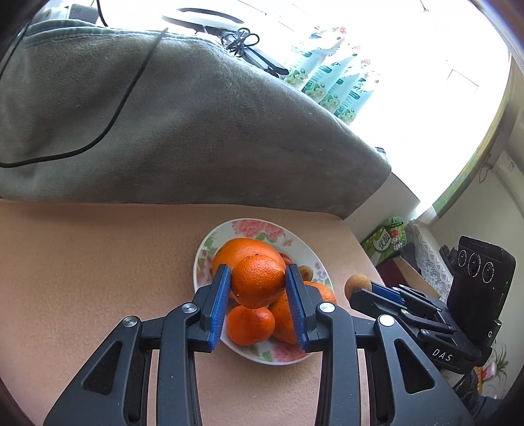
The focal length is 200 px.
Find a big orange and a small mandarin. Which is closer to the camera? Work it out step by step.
Big orange: pixel (239, 251), depth ≈ 17.3 cm
Small mandarin: pixel (251, 325), depth ≈ 13.8 cm
Compare the depths: 13.8 < 17.3
Closer: small mandarin
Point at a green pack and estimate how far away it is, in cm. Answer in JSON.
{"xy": [386, 238], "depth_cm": 67.6}
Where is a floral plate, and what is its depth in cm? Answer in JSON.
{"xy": [262, 229], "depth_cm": 26.5}
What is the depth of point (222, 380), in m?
0.14
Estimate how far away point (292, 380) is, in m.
0.16
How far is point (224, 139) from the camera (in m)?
0.18
